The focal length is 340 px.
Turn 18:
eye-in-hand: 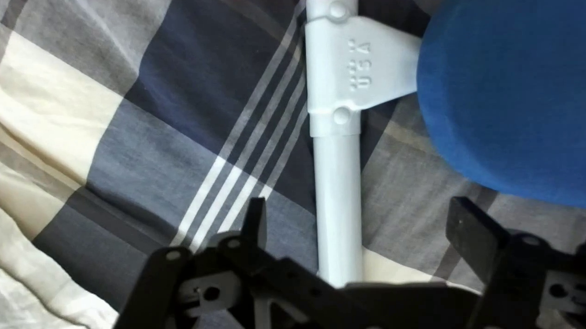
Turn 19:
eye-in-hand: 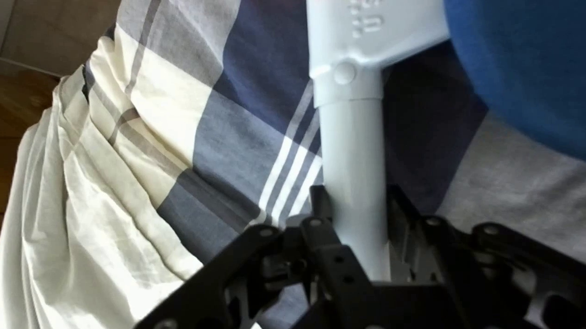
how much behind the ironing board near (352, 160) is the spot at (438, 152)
about 3.5 centimeters

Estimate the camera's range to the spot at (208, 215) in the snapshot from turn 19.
about 23.2 centimeters

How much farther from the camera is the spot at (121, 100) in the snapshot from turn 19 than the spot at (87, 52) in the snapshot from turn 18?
7.9 centimeters

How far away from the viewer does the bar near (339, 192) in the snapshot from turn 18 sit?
about 20.8 centimeters

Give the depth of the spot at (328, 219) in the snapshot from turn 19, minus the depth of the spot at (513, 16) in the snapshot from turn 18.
-4.5 centimeters

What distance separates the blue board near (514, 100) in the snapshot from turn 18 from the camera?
about 18.4 centimeters

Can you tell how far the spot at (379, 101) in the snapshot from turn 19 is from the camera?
about 15.6 centimeters

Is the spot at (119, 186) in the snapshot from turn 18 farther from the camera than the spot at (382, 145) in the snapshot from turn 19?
yes

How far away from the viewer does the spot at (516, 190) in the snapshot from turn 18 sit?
about 19.4 centimeters

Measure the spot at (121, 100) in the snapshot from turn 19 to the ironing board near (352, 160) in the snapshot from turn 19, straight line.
about 21.1 centimeters

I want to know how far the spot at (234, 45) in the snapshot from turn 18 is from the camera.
about 20.1 centimeters

